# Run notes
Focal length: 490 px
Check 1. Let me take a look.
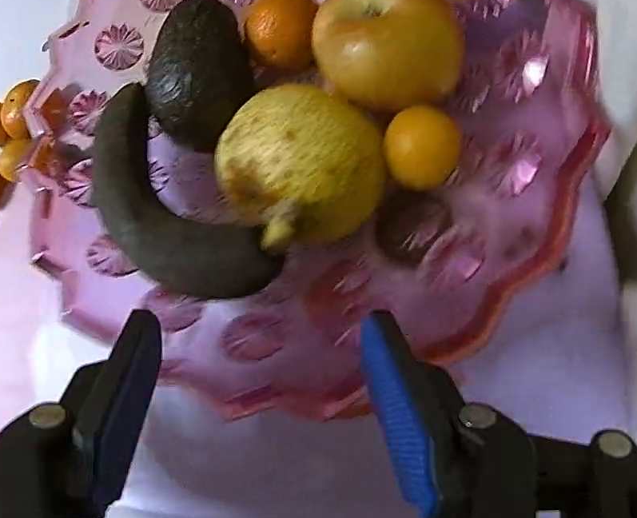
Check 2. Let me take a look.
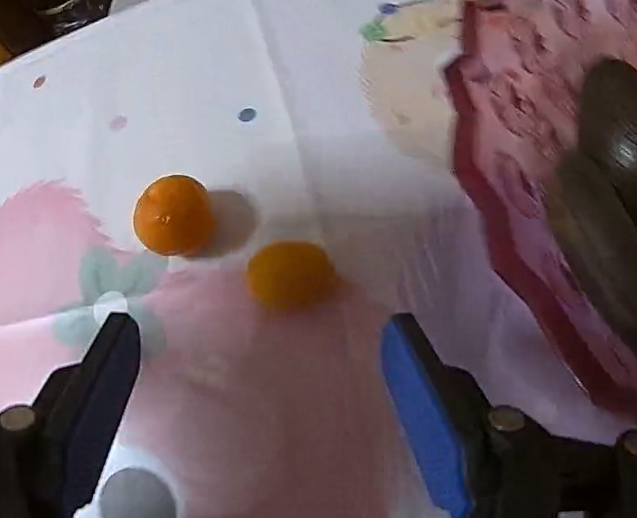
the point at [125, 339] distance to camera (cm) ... 11
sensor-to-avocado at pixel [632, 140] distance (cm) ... 17
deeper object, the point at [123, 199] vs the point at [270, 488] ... point at [123, 199]
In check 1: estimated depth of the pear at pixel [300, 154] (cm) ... 18
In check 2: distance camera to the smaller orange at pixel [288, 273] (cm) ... 21
